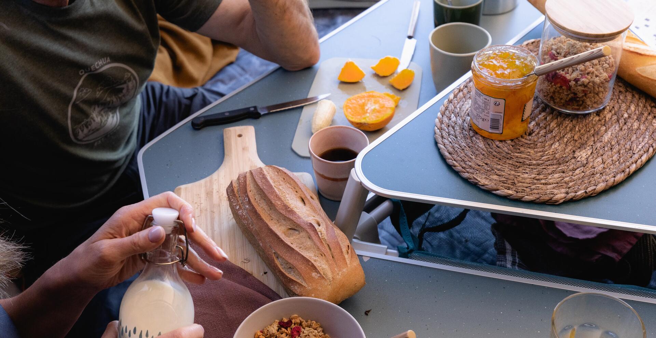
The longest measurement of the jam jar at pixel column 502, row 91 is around 0.105 metres.
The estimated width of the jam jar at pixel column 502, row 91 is 0.068 metres.
